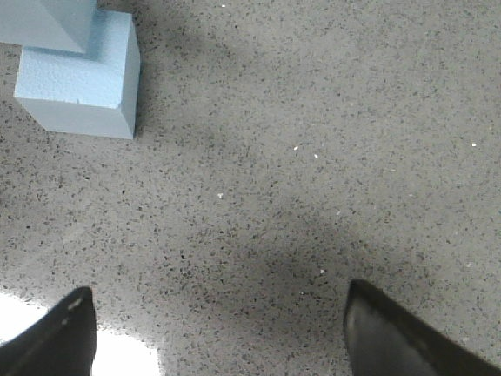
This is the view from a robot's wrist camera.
**Distance from the jaw tips to the pale blue block at (43, 23) along the approach axis (centimetres)? Just the number.**
10.3

**In the gripper's own frame, what's the up/down move from the current aim to the pale blue block at (43, 23) (centimetres)? Just the number. Positive means up.**
7.6

**Lateral offset, tool tip to the pale blue block at (43, 23) (centimetres)? Just the number. Use signs: + is left.**
8.0

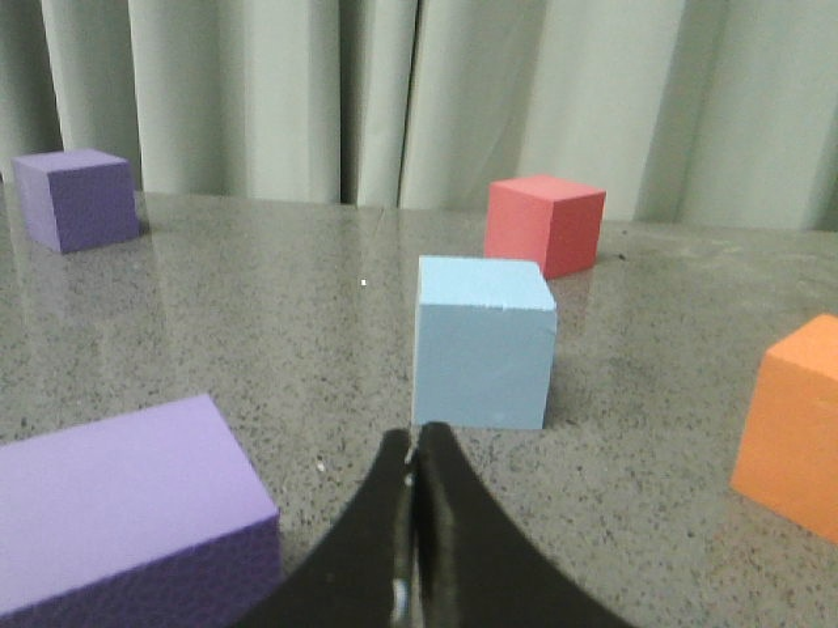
**Distance from the jaw tips to the orange cube at (787, 465) along the approach axis (centimetres)? Just the number.**
10.8

**Lateral offset, tool tip to the red cube at (545, 219) (centimetres)? Just the number. Use signs: + is left.**
-8.6

